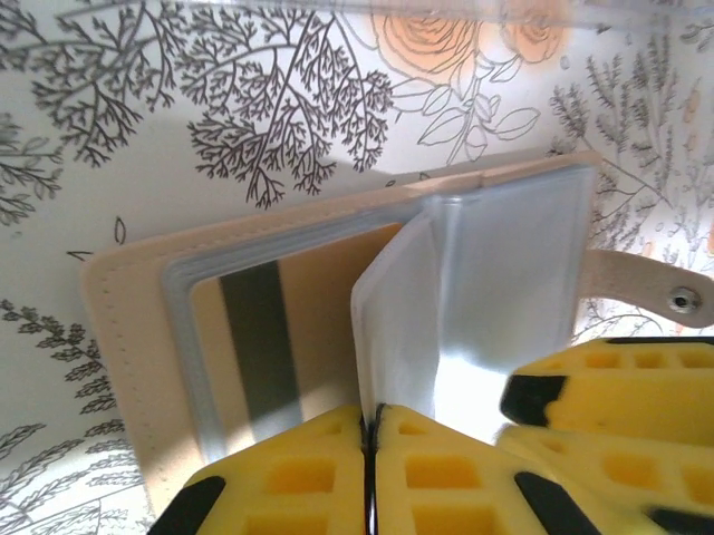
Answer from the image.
(1) Which lies at a shorter distance from the camera: the tan card near [329, 323] or the card holder near [126, 336]?
Solution: the card holder
(2) Say which is nearer to the lens: pixel [464, 254] or pixel [553, 332].
Solution: pixel [464, 254]
(3) how far between the metal snap near [683, 299] and the tan card near [329, 323]
Solution: around 4.8 inches
(4) pixel [94, 458] or the metal snap near [683, 299] nearer to camera
Solution: pixel [94, 458]
